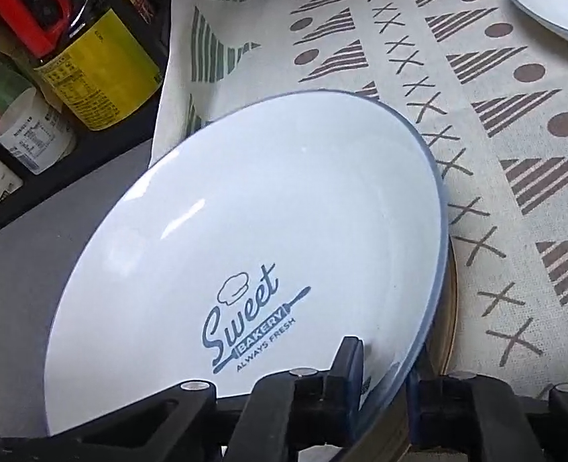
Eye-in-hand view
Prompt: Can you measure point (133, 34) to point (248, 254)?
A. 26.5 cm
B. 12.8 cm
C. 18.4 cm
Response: C

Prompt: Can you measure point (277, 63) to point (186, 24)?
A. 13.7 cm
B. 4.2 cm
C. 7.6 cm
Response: C

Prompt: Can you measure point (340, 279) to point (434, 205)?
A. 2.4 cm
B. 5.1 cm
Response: B

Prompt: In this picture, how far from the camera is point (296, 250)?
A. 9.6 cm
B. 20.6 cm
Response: B

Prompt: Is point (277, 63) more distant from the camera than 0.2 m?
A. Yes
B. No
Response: A

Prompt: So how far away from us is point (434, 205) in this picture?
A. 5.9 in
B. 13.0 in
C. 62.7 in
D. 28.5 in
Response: A

